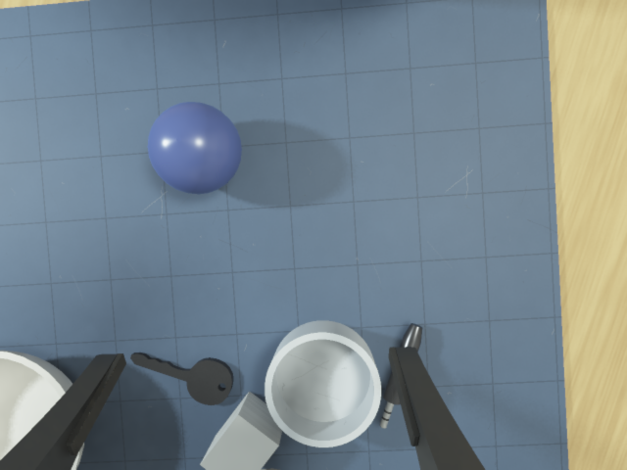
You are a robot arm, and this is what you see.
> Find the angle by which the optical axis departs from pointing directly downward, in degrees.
3
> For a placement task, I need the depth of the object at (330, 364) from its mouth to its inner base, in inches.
0.6
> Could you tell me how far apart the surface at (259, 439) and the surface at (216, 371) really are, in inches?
1.5
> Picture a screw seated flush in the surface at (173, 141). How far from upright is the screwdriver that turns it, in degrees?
8
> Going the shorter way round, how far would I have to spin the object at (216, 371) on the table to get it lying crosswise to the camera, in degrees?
27
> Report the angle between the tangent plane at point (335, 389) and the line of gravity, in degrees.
90
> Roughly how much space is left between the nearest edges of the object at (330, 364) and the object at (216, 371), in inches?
0.8
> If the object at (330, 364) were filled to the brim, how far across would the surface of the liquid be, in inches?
1.8
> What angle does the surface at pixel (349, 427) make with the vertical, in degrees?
1
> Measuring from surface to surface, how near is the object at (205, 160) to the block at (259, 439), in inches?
3.9
